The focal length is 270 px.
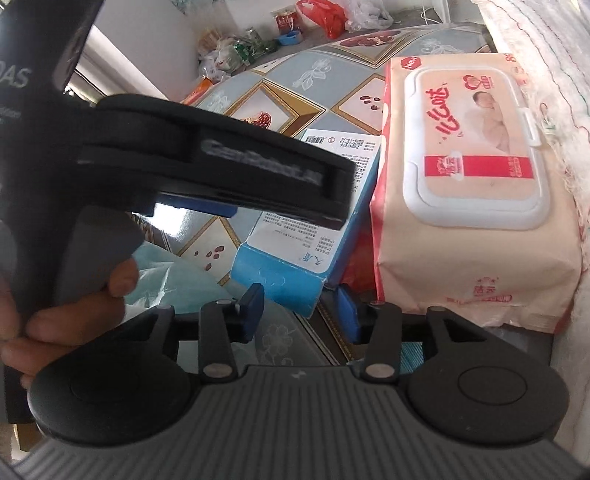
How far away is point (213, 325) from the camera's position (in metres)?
0.078

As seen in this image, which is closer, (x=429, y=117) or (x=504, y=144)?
(x=504, y=144)

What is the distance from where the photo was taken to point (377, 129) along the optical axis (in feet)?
0.682

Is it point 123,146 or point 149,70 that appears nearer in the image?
point 123,146

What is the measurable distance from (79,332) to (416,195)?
0.498 feet

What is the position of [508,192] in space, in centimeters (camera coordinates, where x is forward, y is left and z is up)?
(9.6, -9.3, 1.6)

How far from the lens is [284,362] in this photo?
0.160 m

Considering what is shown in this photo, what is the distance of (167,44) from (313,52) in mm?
1546

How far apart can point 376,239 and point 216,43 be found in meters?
1.779

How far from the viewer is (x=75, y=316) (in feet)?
0.240

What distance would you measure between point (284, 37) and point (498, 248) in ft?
5.326

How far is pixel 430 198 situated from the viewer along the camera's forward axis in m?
0.113

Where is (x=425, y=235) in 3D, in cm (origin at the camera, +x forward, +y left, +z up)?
(11.0, -5.4, -0.3)

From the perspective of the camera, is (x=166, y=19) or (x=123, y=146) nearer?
(x=123, y=146)

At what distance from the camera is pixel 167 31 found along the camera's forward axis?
1.238m

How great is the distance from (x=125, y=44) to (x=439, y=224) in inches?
65.52

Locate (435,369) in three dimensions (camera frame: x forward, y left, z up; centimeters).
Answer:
(5.4, -3.2, -3.3)

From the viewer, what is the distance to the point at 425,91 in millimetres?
134

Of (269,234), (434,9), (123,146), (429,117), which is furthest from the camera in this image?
(434,9)

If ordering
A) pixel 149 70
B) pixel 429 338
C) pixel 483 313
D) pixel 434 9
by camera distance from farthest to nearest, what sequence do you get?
pixel 149 70 > pixel 434 9 > pixel 483 313 > pixel 429 338

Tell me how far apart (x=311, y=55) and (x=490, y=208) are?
299 mm

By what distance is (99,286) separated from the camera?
8.6cm

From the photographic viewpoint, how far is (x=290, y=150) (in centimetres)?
6.8
